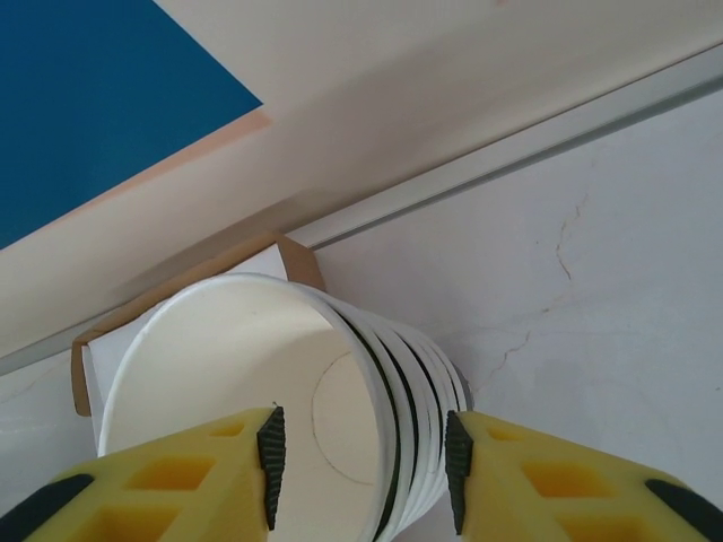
| the spot at x=132, y=193 compared to the top cup at pixel x=215, y=361, nearer | the top cup at pixel x=215, y=361 |
| depth reading for the spot at x=229, y=382 | 16.2cm |
| Distance (the top cup at pixel x=215, y=361, the spot at x=229, y=382) | 1.2cm |
| the spot at x=165, y=230 vs the spot at x=612, y=500 nearer | the spot at x=612, y=500 |
| the spot at x=185, y=334 observed depth | 14.2cm |
